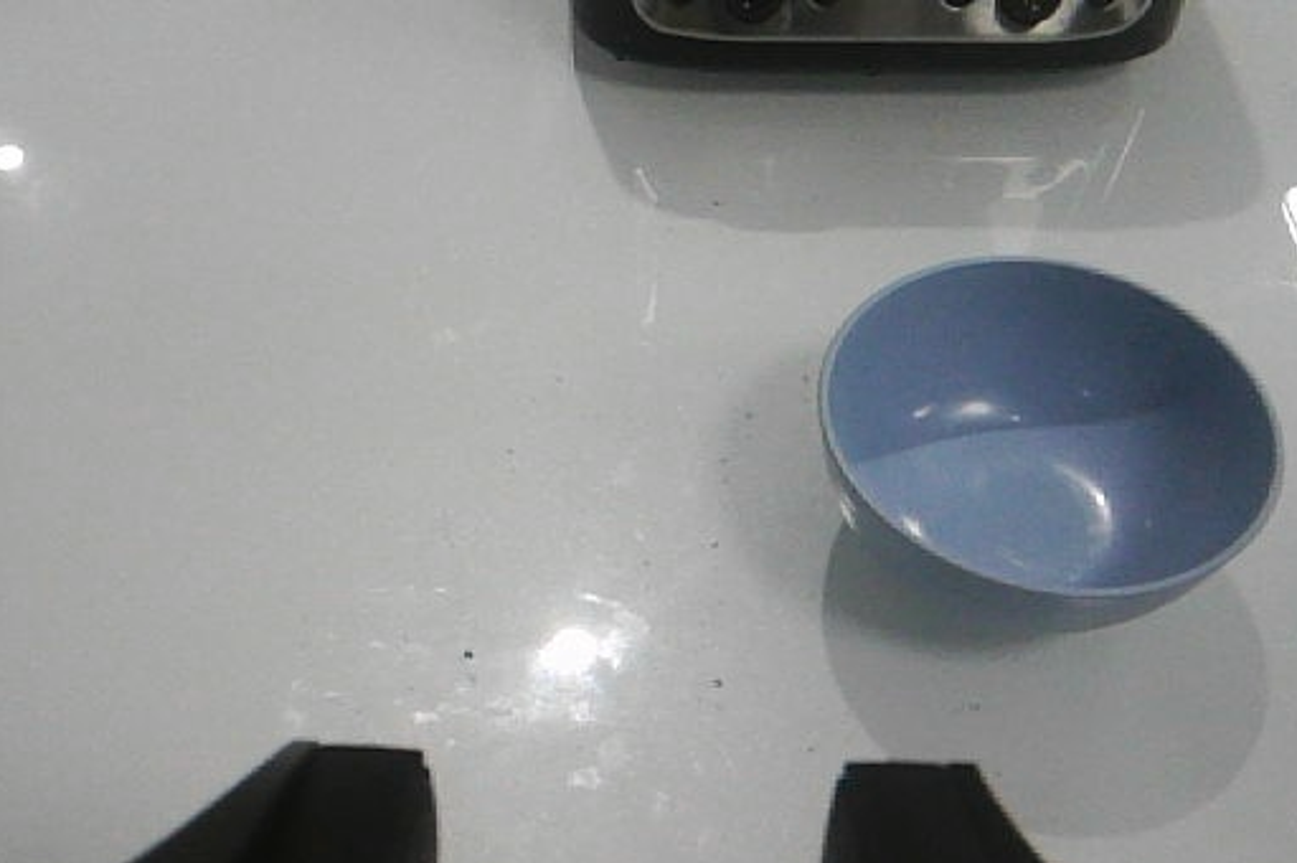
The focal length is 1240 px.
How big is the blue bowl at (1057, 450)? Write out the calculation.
True size ~ 13.2 cm
Edge pixels: (823, 378), (1273, 506)
Apparent size = sqrt((1273 - 823)**2 + (506 - 378)**2) = 468 px
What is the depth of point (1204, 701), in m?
0.38
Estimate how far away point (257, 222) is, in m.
0.51
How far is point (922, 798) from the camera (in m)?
0.11
